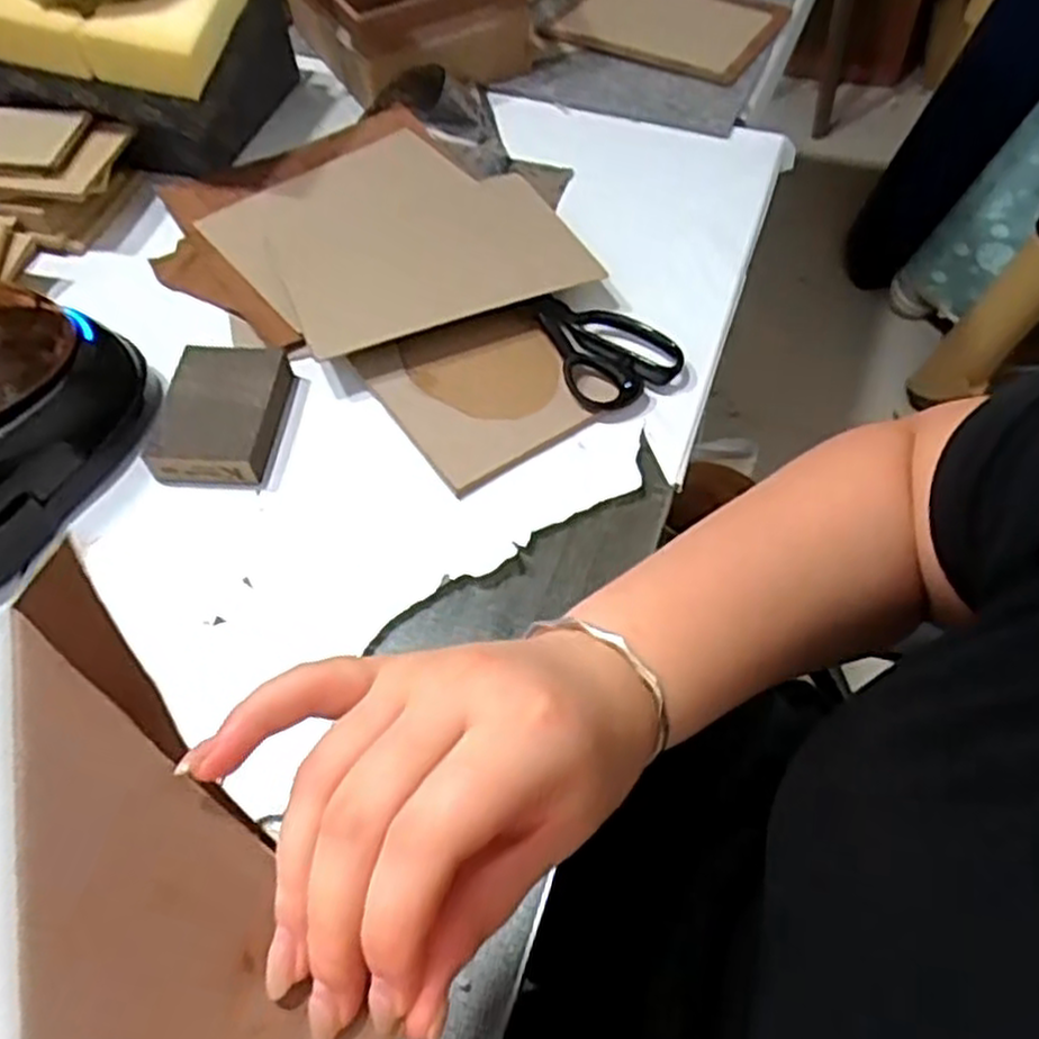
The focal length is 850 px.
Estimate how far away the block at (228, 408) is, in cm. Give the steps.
Endpoints: (155, 417), (287, 417)
Physical size ≈ 8.6 cm
Apparent size = 287 − 155 = 132 px
Distance from the camera = focal length × physical size ÷ apparent size = 850 × 8.6 ÷ 132 = 55.4 cm
